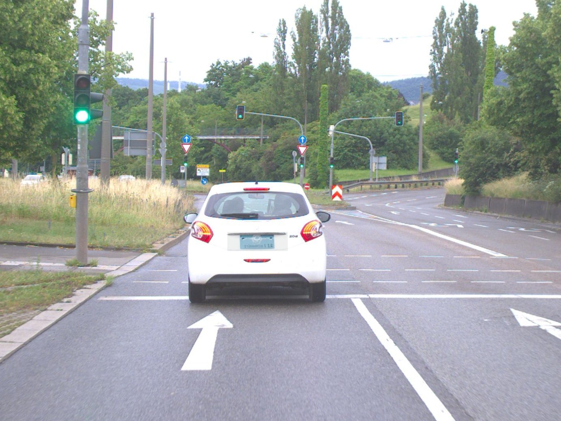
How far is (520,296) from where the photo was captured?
17.4 m

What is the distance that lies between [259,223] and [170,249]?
11126mm

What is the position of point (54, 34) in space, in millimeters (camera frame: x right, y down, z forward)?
(-5220, -4041, 32000)

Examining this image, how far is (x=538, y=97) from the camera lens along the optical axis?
197 ft

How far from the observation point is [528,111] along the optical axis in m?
60.8

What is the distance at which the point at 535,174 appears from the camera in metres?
72.0

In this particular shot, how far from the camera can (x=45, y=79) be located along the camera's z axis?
31041mm

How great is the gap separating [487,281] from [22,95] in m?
13.8

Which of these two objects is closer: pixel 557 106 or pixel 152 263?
pixel 152 263

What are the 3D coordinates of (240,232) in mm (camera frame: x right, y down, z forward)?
(-449, 251, 15786)

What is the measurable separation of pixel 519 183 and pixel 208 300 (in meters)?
56.8

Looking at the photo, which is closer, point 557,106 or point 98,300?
point 98,300

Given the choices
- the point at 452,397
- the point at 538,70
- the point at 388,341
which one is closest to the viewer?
the point at 452,397

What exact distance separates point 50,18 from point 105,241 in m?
6.82

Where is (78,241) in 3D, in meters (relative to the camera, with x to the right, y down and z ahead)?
(-3.93, 0.59, 26.98)

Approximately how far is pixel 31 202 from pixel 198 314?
21.9 meters

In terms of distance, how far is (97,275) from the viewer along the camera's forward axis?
759 inches

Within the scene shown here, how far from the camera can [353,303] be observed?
1624 cm

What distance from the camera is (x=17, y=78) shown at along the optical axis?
1213 inches

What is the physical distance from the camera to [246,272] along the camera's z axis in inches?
618

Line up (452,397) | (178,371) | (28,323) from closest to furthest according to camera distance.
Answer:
(452,397) < (178,371) < (28,323)

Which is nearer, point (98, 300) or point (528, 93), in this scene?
point (98, 300)

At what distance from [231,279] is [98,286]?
11.0 ft
